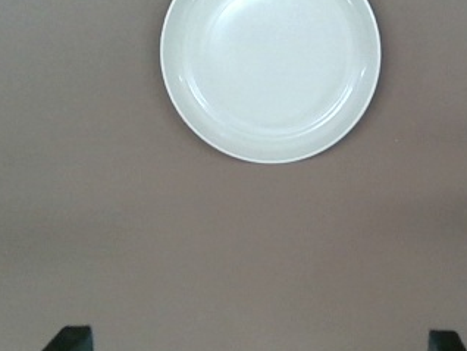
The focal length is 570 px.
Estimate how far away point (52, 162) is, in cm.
56.0
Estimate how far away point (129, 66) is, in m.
0.538
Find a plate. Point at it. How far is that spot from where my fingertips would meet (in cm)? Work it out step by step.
Where the fingertips would meet: pixel (265, 342), depth ≈ 16.4 cm
Plate: pixel (272, 44), depth ≈ 52.8 cm
Forward = object depth - fingertip depth = 52.8 - 16.4 = 36.4 cm
Right of the fingertips ≈ -1.8 cm
Down from the fingertips ≈ -14.4 cm
Distance = √(forward² + right² + down²) = √(36.4² + (-1.8)² + (-14.4)²) = 39.2 cm
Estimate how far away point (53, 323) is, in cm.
60.0
